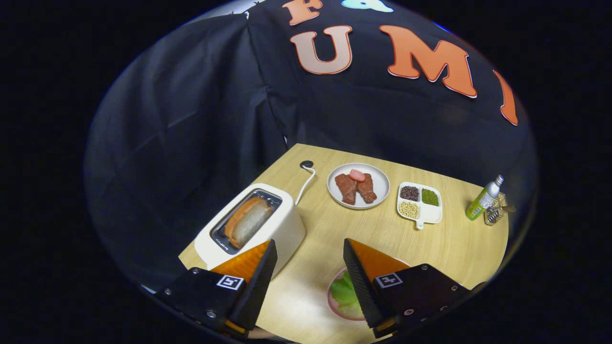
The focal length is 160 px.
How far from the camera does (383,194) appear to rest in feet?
1.498

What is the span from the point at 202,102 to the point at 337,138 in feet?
2.555

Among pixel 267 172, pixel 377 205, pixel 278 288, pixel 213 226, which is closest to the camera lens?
pixel 213 226

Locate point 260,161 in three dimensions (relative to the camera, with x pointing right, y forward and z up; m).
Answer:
(-0.345, 1.023, 0.133)

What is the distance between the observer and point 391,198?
17.71 inches

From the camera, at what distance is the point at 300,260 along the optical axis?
33.7cm

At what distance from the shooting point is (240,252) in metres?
0.203

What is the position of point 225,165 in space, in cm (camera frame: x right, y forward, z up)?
(-51.4, 84.7, 8.9)

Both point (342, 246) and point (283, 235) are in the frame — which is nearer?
point (283, 235)

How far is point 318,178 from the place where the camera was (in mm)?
571

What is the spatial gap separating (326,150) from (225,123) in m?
0.588

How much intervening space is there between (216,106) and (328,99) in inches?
23.38

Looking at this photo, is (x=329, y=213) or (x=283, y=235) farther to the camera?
(x=329, y=213)

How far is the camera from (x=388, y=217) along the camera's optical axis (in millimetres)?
398

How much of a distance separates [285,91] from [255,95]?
0.600 feet

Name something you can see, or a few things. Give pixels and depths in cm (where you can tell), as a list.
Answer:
- desk [454,243]
- toaster [282,224]: 25.4 cm

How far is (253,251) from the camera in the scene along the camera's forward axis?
0.366 ft

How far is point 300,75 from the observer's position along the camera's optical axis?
0.661 m
